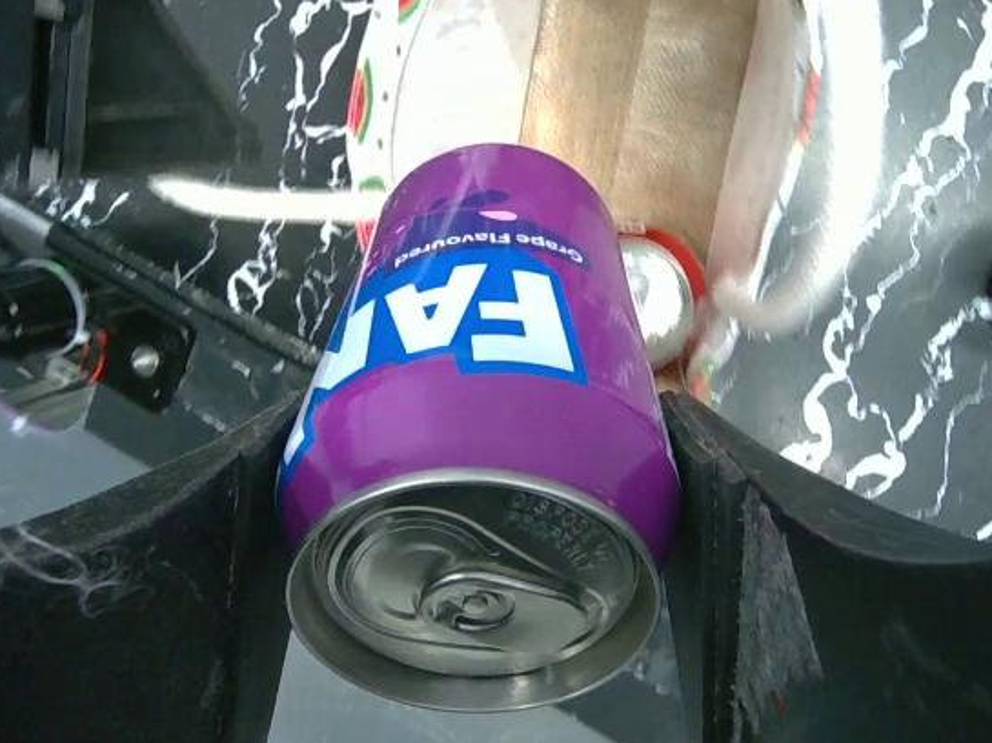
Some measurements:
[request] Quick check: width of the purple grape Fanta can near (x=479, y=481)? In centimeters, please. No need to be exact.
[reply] 6
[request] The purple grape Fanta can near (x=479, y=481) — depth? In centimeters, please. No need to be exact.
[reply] 9
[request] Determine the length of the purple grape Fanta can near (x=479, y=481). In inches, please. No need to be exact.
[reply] 5
